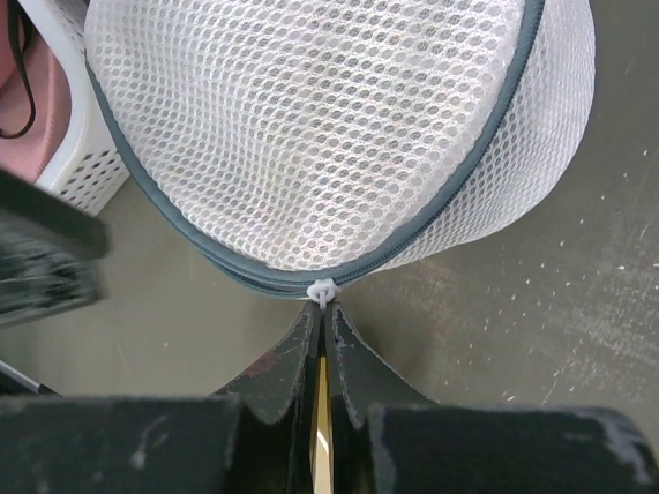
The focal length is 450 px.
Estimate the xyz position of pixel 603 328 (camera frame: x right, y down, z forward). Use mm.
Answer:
(148, 44, 239)

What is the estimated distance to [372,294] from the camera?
0.945 feet

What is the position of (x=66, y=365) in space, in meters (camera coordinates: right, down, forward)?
(-0.239, 0.108, 0.411)

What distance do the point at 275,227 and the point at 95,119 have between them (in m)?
0.143

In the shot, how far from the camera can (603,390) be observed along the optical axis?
0.798 ft

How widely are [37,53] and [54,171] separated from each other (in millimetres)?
105

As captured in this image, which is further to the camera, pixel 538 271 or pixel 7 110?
pixel 7 110

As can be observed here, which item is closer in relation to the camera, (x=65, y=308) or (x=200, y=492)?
(x=200, y=492)

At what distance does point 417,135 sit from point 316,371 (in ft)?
0.218

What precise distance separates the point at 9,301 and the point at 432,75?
117 mm

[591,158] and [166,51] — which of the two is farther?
[591,158]

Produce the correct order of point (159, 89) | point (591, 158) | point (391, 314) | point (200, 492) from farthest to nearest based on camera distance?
point (391, 314) > point (591, 158) > point (159, 89) > point (200, 492)

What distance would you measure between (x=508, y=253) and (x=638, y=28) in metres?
0.127

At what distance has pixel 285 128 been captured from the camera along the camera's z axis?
0.136 m

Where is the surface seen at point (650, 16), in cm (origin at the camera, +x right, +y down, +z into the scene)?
(15.5, -11.1, 21.4)

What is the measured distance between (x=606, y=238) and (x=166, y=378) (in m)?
0.326

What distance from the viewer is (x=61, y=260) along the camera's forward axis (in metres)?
0.109

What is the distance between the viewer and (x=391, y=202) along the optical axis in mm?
124

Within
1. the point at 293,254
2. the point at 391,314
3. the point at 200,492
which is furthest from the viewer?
the point at 391,314

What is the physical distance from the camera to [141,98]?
166 millimetres

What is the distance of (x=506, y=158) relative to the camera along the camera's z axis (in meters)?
0.127

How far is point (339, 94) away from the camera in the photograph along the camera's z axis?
0.126m

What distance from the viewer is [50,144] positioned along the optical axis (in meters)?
0.285
